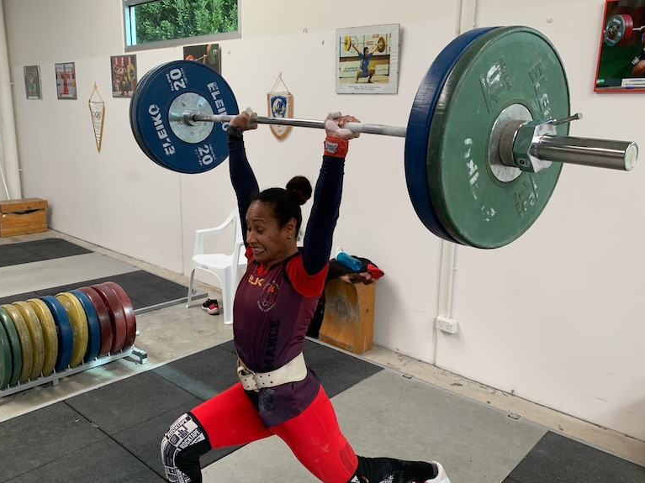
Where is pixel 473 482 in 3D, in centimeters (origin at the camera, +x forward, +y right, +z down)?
(204, 55, 87)

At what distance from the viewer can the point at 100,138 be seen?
5055 millimetres

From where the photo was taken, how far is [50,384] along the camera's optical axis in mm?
2745

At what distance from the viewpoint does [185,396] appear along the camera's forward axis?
103 inches

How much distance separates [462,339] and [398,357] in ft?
1.34

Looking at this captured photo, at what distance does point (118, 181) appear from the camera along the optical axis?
16.3 feet

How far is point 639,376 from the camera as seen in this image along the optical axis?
228 cm

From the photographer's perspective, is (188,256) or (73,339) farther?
(188,256)

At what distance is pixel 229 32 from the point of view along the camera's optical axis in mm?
3785

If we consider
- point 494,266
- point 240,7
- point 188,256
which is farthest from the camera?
point 188,256

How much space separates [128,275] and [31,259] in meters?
1.08

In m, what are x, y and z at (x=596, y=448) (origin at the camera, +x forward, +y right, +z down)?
(2.26, 1.10, 0.83)

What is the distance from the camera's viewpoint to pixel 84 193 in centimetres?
550

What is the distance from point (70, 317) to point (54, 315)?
0.25 ft

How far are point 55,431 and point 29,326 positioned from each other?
507 millimetres

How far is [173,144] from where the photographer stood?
2.16 metres

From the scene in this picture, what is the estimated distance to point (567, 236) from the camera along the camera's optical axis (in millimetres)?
2410

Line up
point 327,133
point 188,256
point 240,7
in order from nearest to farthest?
1. point 327,133
2. point 240,7
3. point 188,256

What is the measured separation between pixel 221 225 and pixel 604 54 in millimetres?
2504

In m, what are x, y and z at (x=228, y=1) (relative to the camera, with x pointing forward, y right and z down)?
(3.80, -0.63, -1.62)

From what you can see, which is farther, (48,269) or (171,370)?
(48,269)

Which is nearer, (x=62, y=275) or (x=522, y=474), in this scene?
(x=522, y=474)

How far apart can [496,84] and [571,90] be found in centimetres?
134
